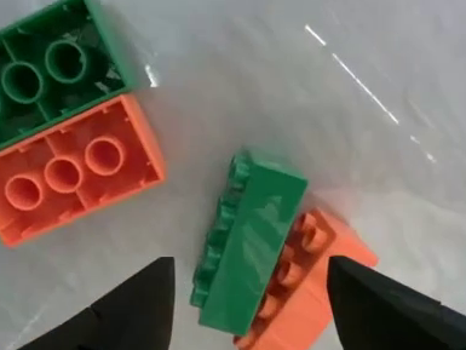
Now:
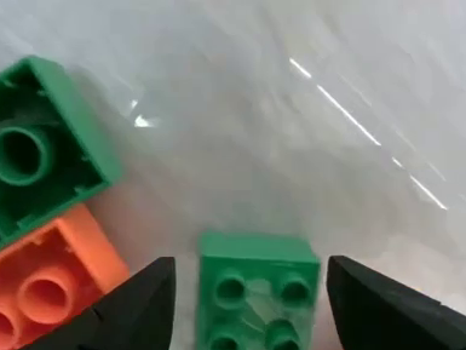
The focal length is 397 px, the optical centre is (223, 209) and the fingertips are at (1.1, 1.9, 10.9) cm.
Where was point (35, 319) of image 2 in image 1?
[95, 170]
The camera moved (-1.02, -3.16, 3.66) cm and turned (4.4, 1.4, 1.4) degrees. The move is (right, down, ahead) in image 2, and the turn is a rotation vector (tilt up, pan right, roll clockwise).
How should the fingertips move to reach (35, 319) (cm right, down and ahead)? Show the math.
Same point in image 1: (95, 170)
Lens distortion: small
With the camera's turn undone = (95, 170) rotated by (-4.4, -1.4, -1.4) degrees = (84, 204)
Disparity in y = 204 - 319 = -115 px
Pixels from centre = 204 - 209 = -5 px
Depth = (focal length * move down - pixels from centre * move ahead) / disparity = (397 * (-3.16) - (-5) * 3.66) / (-115) = (-1254.52 - (-18.3)) / (-115) = -1236.22 / (-115) = 10.7 cm
Right of the camera = (x - centre x) * depth / focal length = (35 - 223) * 10.7 / 397 = -5.1 cm
Down from the camera = (y - centre y) * depth / focal length = (319 - 209) * 10.7 / 397 = 3.0 cm
Offset = (right, down, depth) - fingertips = (-5.1, 3.0, 10.7) - (1.1, 1.9, 10.9) = (-6.2, 1.1, -0.2) cm
Between the fingers? no
